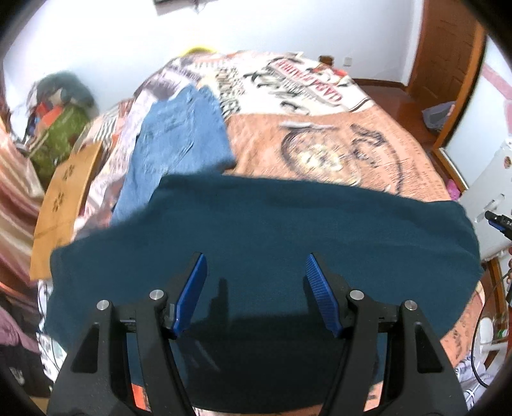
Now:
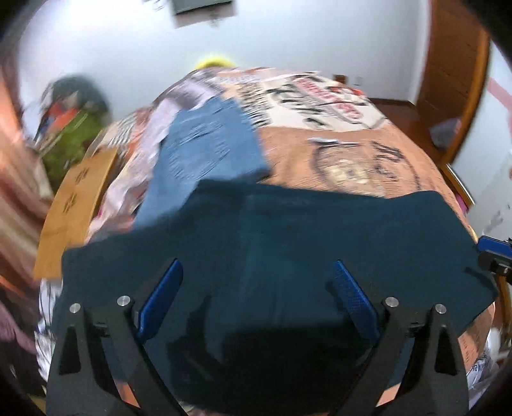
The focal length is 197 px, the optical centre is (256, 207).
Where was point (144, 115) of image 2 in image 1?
[126, 106]
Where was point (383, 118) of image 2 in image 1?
[366, 100]
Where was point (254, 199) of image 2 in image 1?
[213, 192]
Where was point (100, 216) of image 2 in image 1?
[83, 213]
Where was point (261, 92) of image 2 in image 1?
[237, 78]
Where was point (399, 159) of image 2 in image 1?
[381, 143]
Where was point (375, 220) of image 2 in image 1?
[340, 213]
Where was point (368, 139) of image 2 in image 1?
[347, 122]
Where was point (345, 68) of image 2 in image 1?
[333, 49]
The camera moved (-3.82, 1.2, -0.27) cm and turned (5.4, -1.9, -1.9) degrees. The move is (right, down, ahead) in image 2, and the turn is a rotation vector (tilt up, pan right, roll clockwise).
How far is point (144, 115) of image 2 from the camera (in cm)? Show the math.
Same point in image 1: (126, 106)
Lens distortion: too large to triangulate
Depth: about 74.4 cm
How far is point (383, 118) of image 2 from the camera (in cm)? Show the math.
Same point in image 1: (366, 100)
Lens distortion: too large to triangulate
Depth: about 38.0 cm
